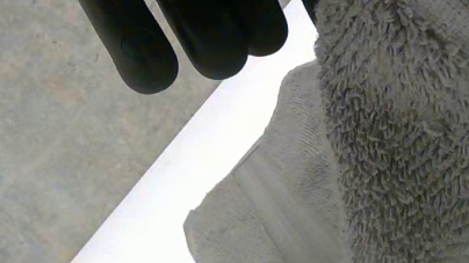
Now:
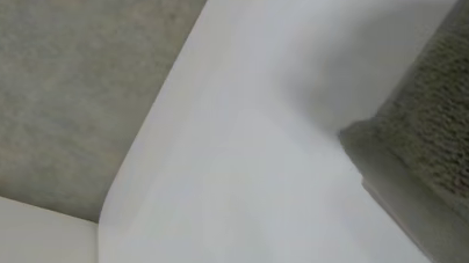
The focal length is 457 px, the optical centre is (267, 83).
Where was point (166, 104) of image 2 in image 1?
[131, 208]
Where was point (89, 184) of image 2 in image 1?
out of view
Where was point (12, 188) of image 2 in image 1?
out of view
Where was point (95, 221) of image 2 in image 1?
out of view
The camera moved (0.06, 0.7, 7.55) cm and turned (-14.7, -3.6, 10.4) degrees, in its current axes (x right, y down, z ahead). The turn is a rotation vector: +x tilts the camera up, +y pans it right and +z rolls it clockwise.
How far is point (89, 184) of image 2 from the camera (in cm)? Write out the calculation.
Same point in image 1: out of view, so can't triangulate
Estimated depth ≈ 59.6 cm
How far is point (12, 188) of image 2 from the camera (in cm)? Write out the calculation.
Same point in image 1: out of view, so can't triangulate
Estimated depth ≈ 56.3 cm
